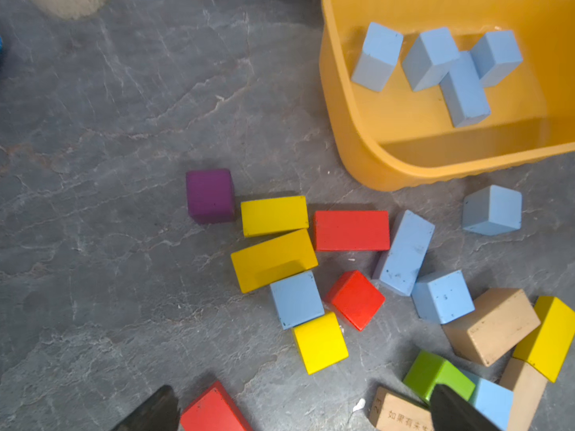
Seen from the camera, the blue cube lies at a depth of 7 in.
